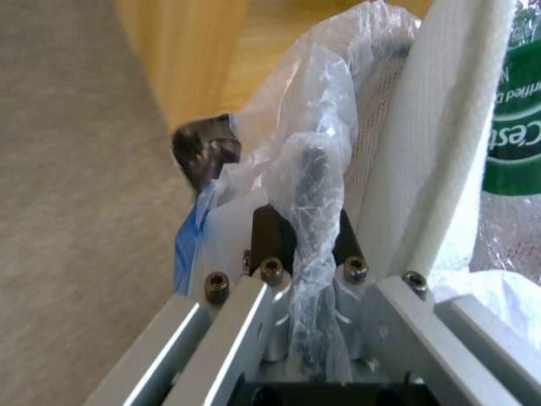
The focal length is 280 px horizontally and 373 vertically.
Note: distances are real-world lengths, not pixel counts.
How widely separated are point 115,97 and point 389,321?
55.7cm

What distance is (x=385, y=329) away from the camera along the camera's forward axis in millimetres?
83

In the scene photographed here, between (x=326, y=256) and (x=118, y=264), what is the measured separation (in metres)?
0.381

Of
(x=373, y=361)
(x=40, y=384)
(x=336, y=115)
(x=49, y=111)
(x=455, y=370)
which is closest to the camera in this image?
(x=455, y=370)

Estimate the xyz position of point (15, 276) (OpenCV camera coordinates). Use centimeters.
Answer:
(-32.6, 6.9, 34.8)

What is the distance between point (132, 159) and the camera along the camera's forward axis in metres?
0.466

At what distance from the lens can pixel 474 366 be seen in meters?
0.062

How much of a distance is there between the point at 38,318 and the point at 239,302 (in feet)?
1.281

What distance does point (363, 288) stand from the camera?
0.313 feet

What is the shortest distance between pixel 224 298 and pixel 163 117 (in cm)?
49.0

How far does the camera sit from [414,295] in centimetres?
8.2

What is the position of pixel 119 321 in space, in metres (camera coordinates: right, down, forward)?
(-0.203, 0.118, 0.365)

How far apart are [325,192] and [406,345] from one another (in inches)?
2.08

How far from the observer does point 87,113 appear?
0.468 meters

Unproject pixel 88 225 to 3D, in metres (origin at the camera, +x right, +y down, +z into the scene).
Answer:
(-0.267, 0.023, 0.399)

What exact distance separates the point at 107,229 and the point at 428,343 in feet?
1.446

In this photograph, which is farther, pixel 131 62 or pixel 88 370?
pixel 131 62

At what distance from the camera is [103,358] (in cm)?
34.5

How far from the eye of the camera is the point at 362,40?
14.0 centimetres

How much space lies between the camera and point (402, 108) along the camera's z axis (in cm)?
12.7

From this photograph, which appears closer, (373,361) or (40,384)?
(373,361)

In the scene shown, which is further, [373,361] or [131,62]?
[131,62]

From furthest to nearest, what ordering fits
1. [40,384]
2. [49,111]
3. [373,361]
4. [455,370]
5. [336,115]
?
[49,111] → [40,384] → [336,115] → [373,361] → [455,370]
